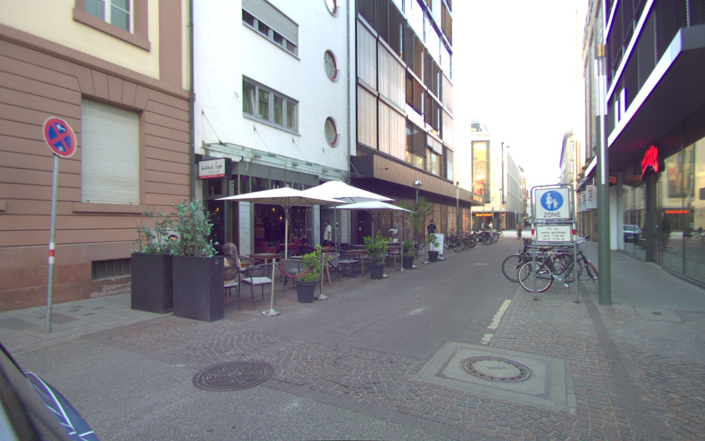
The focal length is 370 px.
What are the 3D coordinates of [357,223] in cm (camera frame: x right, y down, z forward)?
(49, 18, 1756)

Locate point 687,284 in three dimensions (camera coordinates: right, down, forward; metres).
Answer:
(7.64, 1.42, 8.21)

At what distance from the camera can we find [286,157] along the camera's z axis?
13.2 meters

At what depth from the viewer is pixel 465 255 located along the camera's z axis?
1905cm

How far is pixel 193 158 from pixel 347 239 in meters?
8.84

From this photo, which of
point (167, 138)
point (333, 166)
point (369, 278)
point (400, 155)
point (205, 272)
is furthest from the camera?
point (400, 155)

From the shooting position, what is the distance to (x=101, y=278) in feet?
25.6

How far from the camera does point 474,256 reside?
60.3 feet

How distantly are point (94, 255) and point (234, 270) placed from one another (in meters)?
3.42

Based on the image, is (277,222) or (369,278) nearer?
(369,278)

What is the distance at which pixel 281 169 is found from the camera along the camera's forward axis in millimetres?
13009

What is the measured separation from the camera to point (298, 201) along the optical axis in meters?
10.2

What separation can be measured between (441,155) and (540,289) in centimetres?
2438

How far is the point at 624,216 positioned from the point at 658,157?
8382 millimetres

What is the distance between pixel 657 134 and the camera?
10.4 m

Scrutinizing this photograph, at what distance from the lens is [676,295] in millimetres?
7025

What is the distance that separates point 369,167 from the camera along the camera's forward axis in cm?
1682

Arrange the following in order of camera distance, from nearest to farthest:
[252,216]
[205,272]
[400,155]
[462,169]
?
[205,272] → [252,216] → [400,155] → [462,169]

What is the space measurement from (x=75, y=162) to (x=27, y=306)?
2.72m

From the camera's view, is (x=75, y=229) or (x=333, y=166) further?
(x=333, y=166)

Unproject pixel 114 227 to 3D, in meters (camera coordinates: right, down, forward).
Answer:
(-5.04, 0.17, 7.96)

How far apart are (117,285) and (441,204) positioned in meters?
26.8

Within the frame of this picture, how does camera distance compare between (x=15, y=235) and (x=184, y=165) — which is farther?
(x=184, y=165)
